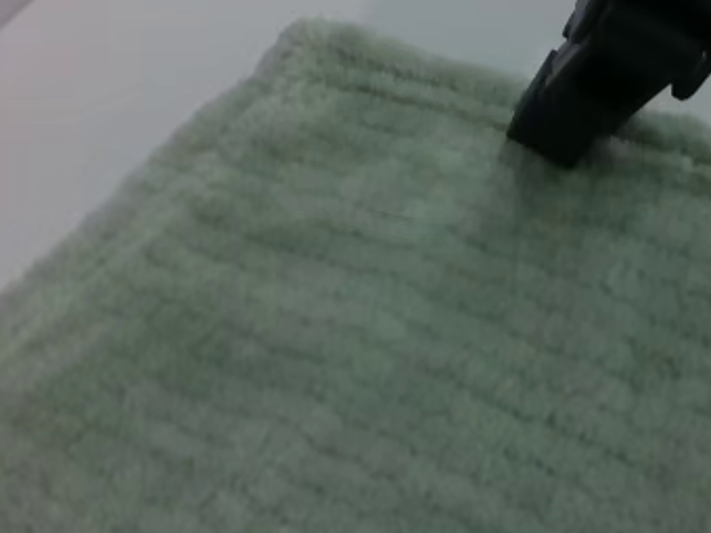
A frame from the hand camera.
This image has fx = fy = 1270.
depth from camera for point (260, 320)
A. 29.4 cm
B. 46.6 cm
A

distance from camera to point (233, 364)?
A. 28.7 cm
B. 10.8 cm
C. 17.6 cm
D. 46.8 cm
A

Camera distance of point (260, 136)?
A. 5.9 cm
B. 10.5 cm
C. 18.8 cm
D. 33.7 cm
D

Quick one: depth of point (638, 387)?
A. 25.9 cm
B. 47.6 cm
A

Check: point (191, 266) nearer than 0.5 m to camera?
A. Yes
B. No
A

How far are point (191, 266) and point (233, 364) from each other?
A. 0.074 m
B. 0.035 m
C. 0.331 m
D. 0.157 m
B

